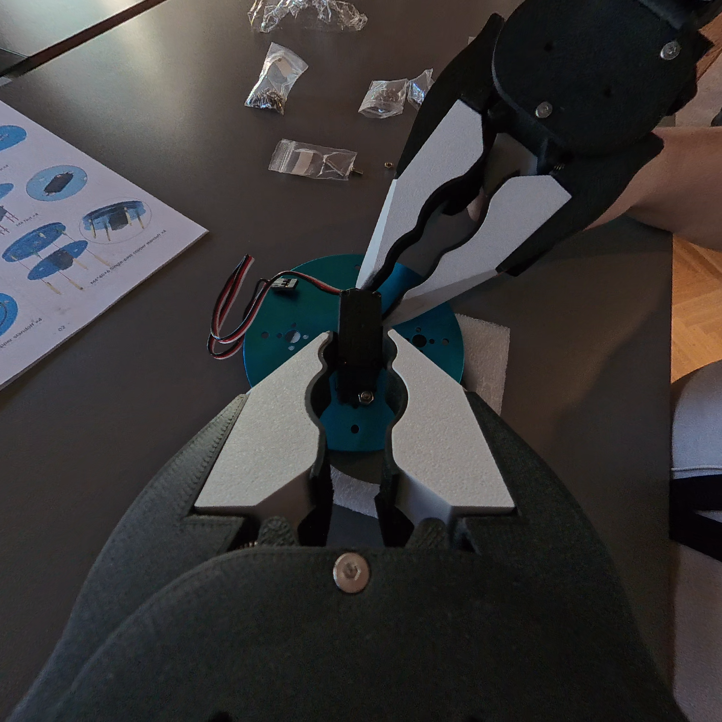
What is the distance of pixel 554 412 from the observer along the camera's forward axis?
0.557ft

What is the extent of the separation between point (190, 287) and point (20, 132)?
8.92 inches

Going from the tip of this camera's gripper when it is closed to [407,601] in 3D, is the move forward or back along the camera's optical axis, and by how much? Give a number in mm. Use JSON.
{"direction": "back", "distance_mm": 106}

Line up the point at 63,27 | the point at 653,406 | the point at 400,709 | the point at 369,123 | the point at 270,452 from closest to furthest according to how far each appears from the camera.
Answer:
1. the point at 400,709
2. the point at 270,452
3. the point at 653,406
4. the point at 369,123
5. the point at 63,27

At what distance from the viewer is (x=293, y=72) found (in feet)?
0.903

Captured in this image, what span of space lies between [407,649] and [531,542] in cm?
3.1

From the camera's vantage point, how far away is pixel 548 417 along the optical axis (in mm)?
169

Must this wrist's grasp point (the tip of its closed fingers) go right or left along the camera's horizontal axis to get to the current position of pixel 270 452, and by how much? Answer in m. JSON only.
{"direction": "left", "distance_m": 0.022}

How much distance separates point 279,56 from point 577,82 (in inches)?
10.64

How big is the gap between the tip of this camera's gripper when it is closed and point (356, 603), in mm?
118

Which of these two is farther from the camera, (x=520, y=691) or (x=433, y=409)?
(x=433, y=409)

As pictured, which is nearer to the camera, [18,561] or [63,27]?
[18,561]

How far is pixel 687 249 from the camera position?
74.54 inches

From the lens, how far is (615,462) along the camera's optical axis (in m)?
0.160

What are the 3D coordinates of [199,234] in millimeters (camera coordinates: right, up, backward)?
(-113, 88, -212)

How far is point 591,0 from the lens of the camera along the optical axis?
0.378 feet

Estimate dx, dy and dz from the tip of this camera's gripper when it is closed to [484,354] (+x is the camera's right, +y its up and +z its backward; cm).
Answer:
(7.3, -1.1, -2.6)

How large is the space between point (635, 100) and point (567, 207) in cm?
4.0

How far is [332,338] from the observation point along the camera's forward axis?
0.125m

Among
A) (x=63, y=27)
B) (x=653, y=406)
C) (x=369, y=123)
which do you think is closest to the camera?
(x=653, y=406)

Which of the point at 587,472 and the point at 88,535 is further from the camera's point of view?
the point at 587,472

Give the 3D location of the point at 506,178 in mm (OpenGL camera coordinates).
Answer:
(64, 81, -134)

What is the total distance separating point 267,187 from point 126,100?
17.6cm

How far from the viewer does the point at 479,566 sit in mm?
51

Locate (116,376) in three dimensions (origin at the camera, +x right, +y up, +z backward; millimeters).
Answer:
(-134, -9, -166)

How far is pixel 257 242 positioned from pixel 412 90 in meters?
0.226

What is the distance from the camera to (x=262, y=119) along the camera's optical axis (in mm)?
272
